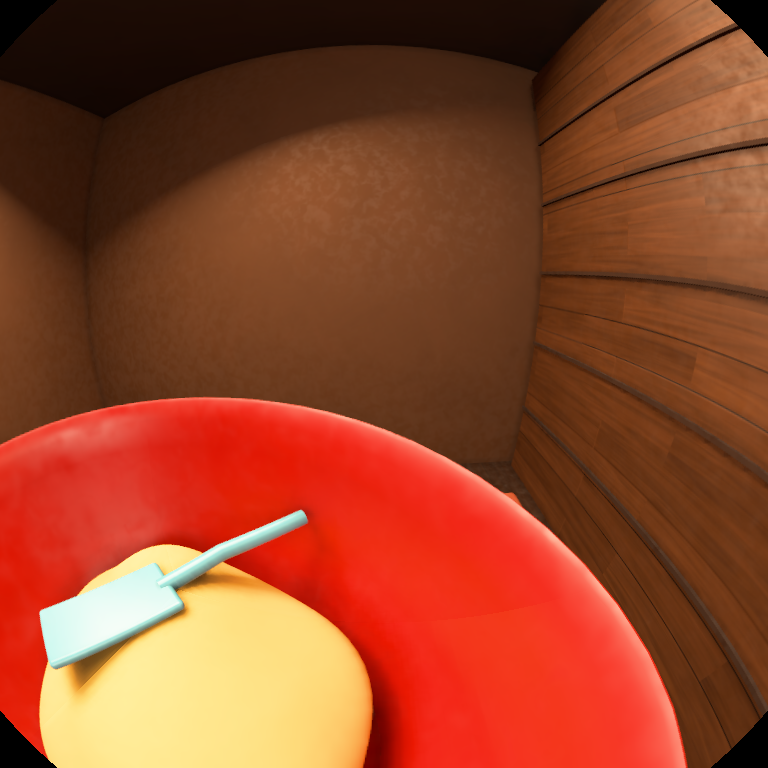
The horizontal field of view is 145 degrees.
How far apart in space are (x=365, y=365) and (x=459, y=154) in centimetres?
131.1

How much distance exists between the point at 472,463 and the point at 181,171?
2.65 meters

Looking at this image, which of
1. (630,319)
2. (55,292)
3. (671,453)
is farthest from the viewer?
(55,292)

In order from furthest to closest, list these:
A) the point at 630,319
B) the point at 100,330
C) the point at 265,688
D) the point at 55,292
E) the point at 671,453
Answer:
the point at 100,330
the point at 55,292
the point at 630,319
the point at 671,453
the point at 265,688

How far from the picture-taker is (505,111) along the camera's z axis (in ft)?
3.85

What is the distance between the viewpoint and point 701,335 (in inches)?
20.04

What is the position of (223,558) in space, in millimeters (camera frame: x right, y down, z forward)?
(-143, 155, 213)

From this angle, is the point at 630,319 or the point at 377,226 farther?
the point at 377,226

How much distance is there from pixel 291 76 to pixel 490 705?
232.6 centimetres

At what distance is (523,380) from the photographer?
5.618 ft

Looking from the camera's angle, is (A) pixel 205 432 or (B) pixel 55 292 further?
(B) pixel 55 292

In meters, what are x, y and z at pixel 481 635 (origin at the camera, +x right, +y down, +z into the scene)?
(0.064, 0.165, 0.144)

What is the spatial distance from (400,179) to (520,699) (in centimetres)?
176.6

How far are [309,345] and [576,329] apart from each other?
1.36m

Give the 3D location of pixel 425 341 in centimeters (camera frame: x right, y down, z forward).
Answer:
(22.5, -23.1, 162.9)

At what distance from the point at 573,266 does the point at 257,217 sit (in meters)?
1.63

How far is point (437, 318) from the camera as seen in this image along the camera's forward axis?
62.58 inches

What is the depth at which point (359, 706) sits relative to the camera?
0.13 metres

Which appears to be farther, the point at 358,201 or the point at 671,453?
the point at 358,201

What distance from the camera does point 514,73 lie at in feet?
3.46

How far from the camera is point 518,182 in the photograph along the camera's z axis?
52.45 inches

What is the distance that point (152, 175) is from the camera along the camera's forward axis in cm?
121.9

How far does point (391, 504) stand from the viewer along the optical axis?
0.24 m
